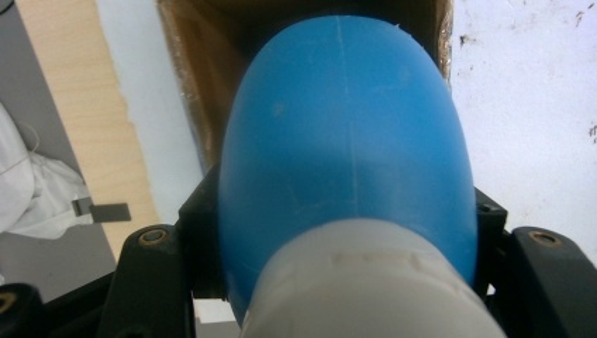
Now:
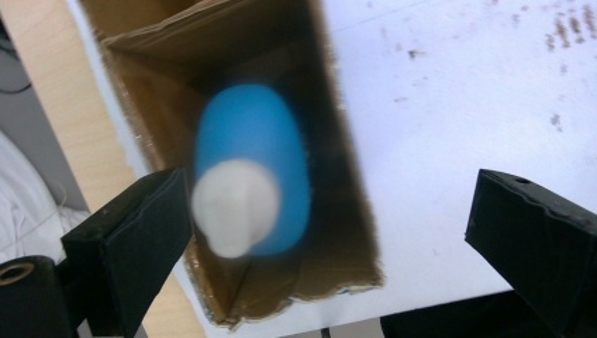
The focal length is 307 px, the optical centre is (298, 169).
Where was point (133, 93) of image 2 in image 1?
[183, 39]
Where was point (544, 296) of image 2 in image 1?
on the gripper
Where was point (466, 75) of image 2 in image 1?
[515, 71]
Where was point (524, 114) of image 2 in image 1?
[563, 121]
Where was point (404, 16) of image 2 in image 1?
out of view
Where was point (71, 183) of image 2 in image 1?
[44, 129]
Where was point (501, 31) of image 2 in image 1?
[562, 28]
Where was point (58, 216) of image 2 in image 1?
[29, 162]
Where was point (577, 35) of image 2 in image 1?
out of view
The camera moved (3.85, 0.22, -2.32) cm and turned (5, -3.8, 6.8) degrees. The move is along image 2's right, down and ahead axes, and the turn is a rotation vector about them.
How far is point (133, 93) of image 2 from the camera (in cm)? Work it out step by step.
Same point in image 1: (183, 39)
Lens distortion: small
Without the rotation = (183, 39) rotated by (-5, 3.8, -6.8) degrees = (197, 84)
Disparity in x = 197 - 133 = 64 px
Pixels from centre = 197 - 298 = -101 px
Depth = (focal length * move right - pixels from centre * move ahead) / disparity = (307 * 3.85 - (-101) * (-2.32)) / 64 = (1181.95 - 234.32) / 64 = 947.63 / 64 = 14.8 cm
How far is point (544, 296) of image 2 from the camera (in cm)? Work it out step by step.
Same point in image 1: it moves with the camera, so can't triangulate
Depth: about 7.0 cm
